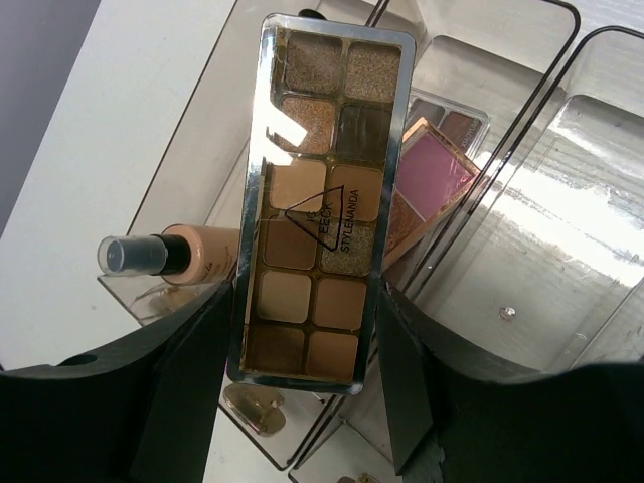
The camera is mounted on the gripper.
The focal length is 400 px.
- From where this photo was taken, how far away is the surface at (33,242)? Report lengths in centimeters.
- About 37.8 cm
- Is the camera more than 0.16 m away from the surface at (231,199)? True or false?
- True
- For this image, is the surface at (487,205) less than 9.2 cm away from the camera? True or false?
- False
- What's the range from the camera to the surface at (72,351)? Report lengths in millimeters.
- About 349 mm
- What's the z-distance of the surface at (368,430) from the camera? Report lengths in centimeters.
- About 23.2 cm
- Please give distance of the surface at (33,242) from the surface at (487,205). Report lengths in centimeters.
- About 40.5 cm
